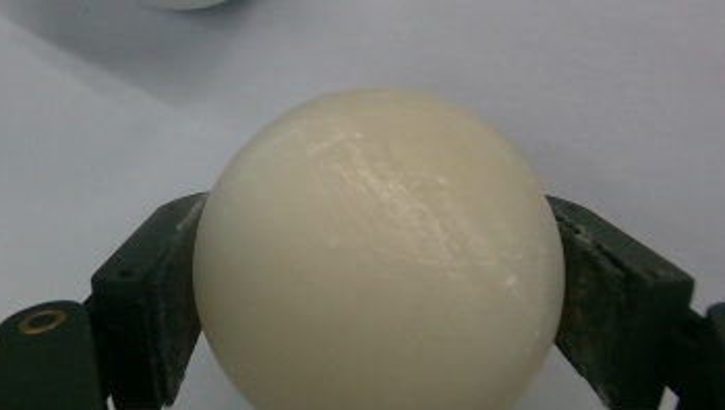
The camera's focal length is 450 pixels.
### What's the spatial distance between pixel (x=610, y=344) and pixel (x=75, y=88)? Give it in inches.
Going straight from pixel (x=610, y=344) to pixel (x=75, y=88) covers 7.4 inches.

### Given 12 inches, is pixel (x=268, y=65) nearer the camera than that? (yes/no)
Yes.

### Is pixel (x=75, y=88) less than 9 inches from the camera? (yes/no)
Yes.

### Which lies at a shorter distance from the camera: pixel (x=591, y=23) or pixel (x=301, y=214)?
Weighing pixel (x=591, y=23) against pixel (x=301, y=214) for camera distance, the nearer is pixel (x=301, y=214).

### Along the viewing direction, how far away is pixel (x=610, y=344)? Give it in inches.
The distance between the lens and pixel (x=610, y=344) is 2.9 inches.

